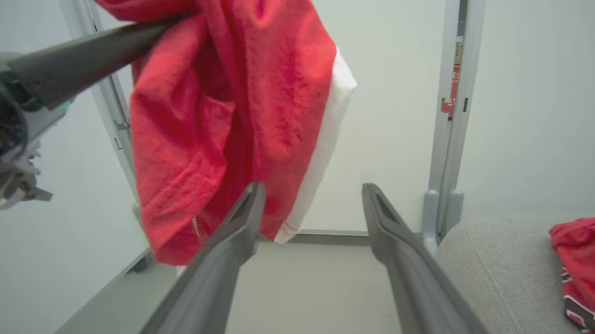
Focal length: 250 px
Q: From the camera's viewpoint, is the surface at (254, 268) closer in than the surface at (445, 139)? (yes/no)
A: no
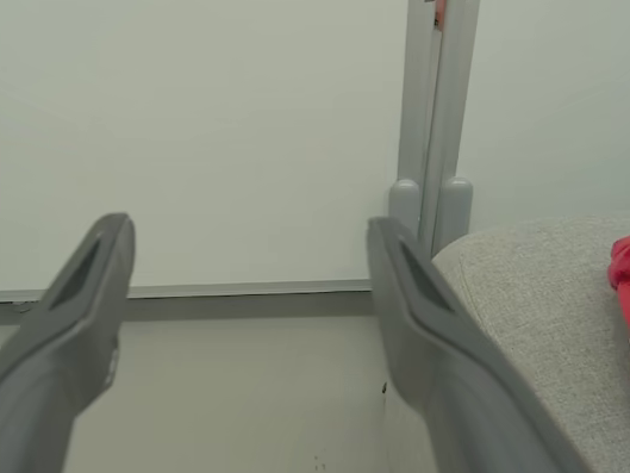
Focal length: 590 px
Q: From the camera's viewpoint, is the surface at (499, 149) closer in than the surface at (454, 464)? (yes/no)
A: no
